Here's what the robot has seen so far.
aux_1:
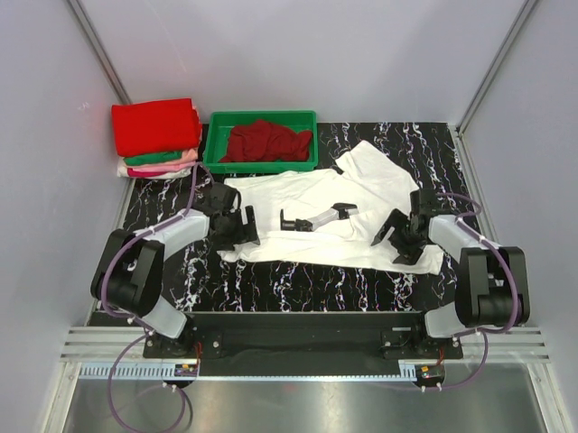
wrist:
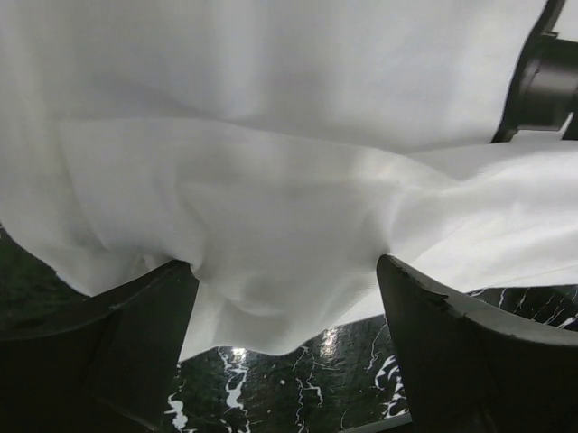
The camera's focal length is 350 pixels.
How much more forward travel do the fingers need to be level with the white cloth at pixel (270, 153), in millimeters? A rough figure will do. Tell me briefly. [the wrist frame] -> 24 millimeters in the pointing direction.
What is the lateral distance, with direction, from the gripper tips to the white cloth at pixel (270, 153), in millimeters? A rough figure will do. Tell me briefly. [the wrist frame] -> Should be 6 millimeters left.
